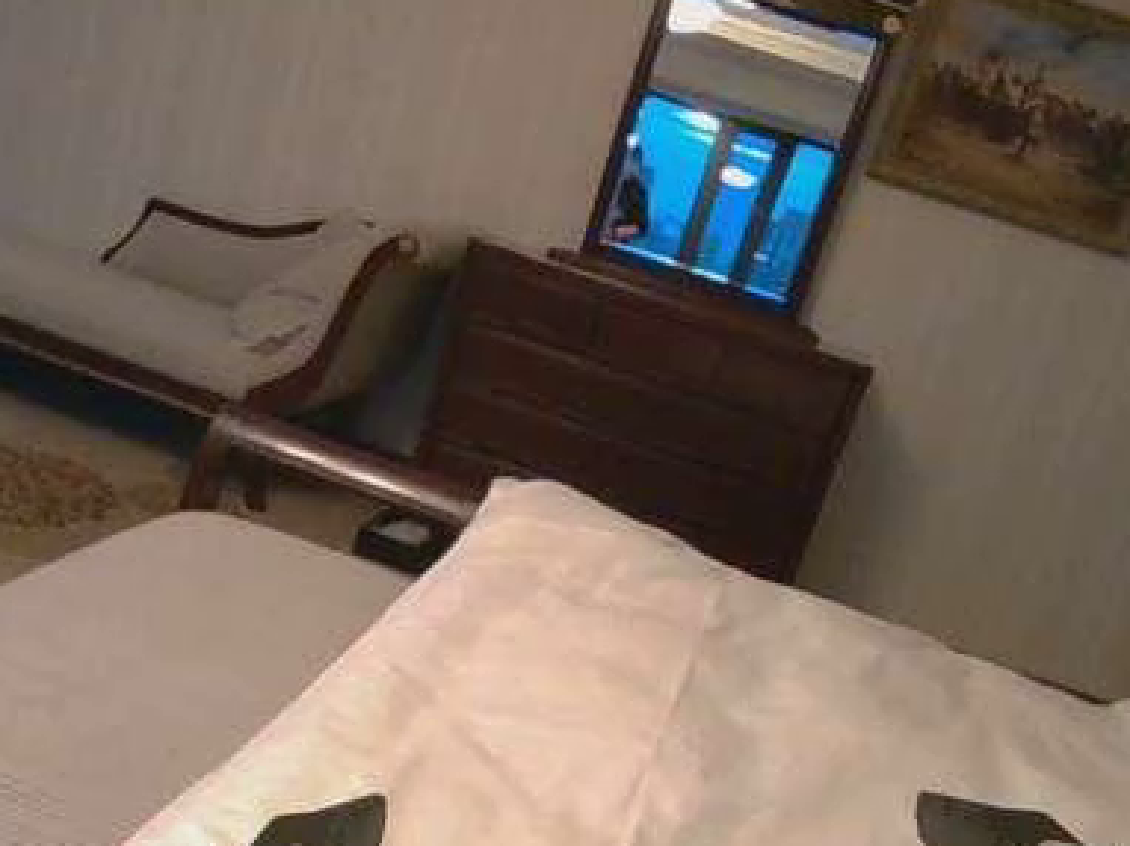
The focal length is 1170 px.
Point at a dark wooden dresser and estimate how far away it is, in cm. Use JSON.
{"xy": [687, 409], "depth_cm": 319.8}
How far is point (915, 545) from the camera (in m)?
3.700
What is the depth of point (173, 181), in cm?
377.9
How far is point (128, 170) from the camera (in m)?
3.789
